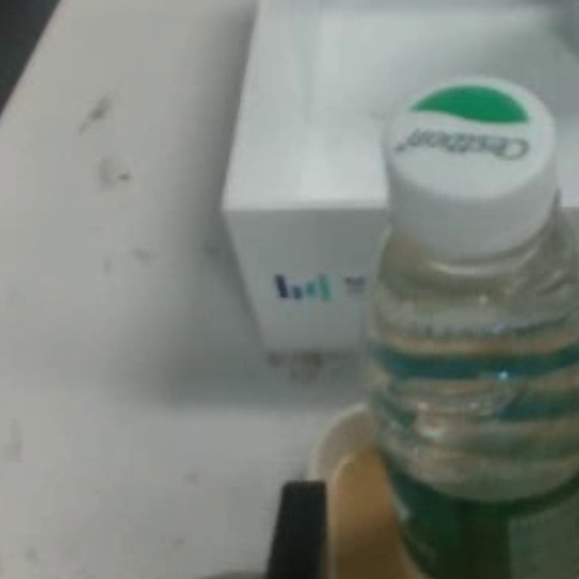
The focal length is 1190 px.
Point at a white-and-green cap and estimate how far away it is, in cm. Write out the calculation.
Location: (471, 148)
Edge pixels: (466, 80), (475, 257)
Size in the image = √((475 - 466)² + (257 - 80)²) = 177 px
Actual size ≈ 3.3 cm
Distance from the camera = focal length × actual size / size in the image = 1190 × 3.3 / 177 = 22.2 cm
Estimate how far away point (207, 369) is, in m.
0.425
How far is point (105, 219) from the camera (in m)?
0.471
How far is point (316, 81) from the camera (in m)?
0.500
